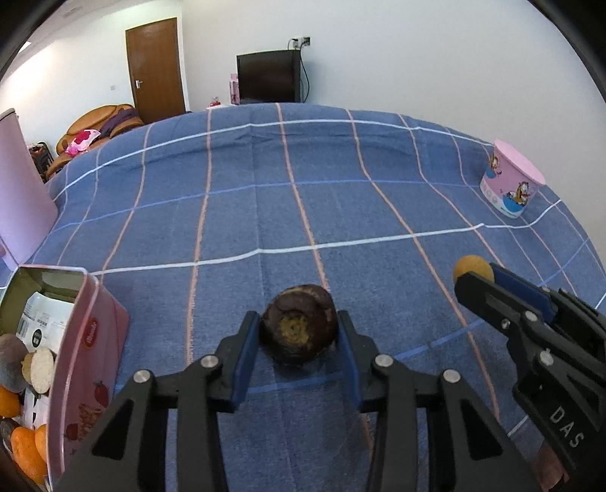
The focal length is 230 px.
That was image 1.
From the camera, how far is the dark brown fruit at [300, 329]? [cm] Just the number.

10

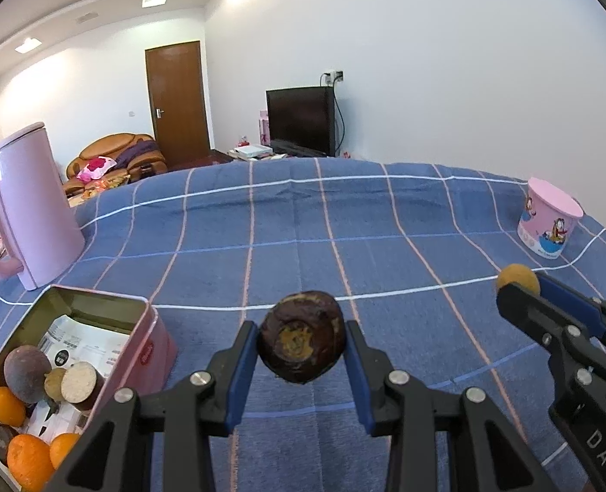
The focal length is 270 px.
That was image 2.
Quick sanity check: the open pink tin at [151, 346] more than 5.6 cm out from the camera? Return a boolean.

True

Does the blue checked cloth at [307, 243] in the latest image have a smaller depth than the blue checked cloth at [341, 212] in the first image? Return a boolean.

False

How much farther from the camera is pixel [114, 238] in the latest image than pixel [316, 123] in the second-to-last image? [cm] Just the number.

6

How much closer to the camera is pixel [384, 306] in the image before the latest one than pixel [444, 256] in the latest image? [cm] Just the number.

12

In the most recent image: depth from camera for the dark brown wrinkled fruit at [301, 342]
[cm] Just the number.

10

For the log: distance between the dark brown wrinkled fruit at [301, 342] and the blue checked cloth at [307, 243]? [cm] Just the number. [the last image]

19

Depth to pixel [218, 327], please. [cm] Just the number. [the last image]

19

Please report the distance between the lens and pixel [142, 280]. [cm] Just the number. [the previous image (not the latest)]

15

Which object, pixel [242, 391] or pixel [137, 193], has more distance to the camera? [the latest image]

pixel [137, 193]

